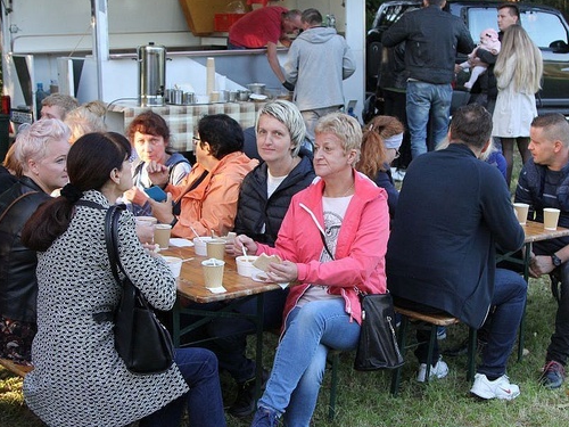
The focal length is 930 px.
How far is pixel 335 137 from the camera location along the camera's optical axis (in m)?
3.72

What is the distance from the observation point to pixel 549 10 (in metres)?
11.8

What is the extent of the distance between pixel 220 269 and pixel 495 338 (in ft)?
4.93

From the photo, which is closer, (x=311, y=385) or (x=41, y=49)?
(x=311, y=385)

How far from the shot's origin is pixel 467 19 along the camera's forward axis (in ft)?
34.6

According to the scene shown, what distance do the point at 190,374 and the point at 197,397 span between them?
9 cm

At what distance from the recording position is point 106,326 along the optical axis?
2981 mm

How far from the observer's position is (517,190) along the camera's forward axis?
5.00 metres

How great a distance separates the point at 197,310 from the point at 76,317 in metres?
0.84

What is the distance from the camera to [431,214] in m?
3.98

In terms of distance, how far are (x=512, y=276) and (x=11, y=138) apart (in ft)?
20.5

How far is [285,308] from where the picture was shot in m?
3.90

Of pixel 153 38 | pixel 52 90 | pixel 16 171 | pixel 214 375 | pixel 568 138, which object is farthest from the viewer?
pixel 153 38

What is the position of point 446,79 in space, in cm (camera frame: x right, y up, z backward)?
(151, 125, -862)

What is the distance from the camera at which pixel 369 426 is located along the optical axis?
3.96m

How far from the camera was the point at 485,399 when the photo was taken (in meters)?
4.20

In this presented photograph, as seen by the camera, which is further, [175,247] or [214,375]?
[175,247]

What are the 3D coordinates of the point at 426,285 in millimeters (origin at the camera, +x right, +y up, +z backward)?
(614, -311, -4025)

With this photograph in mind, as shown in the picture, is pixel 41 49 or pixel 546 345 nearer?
pixel 546 345

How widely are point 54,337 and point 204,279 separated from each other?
2.49 ft

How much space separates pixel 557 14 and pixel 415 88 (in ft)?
13.7

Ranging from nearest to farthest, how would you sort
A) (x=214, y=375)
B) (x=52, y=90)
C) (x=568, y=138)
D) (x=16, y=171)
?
(x=214, y=375) → (x=16, y=171) → (x=568, y=138) → (x=52, y=90)

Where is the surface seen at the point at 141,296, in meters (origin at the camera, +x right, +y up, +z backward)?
(-0.45, -0.26, -2.98)
